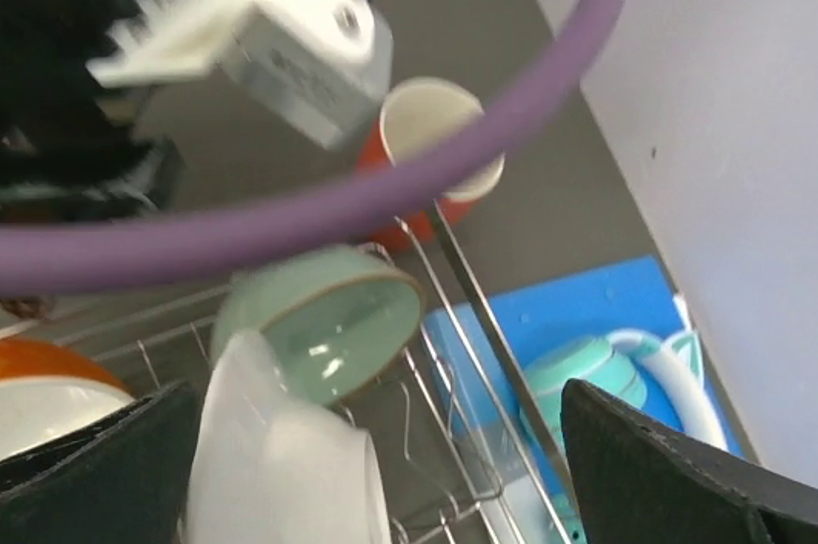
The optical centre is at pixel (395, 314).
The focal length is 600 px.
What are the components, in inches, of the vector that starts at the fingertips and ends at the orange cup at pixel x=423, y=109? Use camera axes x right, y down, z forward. (0.9, -6.0, 9.3)
